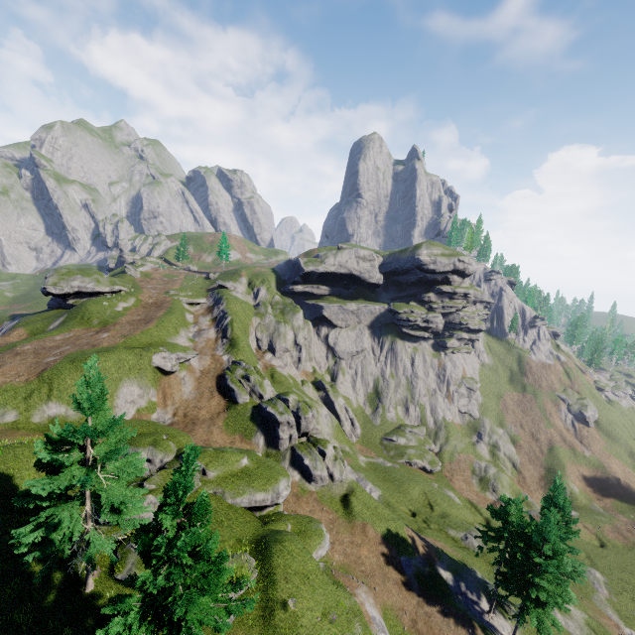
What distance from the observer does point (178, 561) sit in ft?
34.2

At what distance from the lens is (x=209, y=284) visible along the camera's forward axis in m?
76.2

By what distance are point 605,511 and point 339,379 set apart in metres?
54.3

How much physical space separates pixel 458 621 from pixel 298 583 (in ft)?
65.3

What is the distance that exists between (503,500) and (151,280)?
73.7 m

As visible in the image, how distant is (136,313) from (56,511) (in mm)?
44489

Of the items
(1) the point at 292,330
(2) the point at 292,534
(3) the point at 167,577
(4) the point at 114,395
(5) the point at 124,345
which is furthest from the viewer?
(1) the point at 292,330

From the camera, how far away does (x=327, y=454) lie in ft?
126

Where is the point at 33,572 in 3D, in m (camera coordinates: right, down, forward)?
(-15.53, 13.96, 17.34)

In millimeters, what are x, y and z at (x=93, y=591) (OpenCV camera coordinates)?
(-12156, 14905, 17250)

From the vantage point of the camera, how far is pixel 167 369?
41625 millimetres

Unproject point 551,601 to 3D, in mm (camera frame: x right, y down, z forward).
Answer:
(18571, 22593, 25234)

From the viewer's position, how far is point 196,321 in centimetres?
5856

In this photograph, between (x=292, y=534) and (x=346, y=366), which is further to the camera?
(x=346, y=366)

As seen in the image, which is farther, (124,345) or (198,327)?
(198,327)

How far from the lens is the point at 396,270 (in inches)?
3061

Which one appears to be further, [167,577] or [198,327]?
[198,327]

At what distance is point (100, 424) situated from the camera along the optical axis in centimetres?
1697

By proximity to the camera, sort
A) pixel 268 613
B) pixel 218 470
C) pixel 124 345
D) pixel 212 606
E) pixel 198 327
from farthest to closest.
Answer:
pixel 198 327
pixel 124 345
pixel 218 470
pixel 268 613
pixel 212 606

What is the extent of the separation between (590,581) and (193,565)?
58.5 metres

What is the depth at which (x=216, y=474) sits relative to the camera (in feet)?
85.5

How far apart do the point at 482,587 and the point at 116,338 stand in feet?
176

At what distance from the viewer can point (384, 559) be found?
31.7m
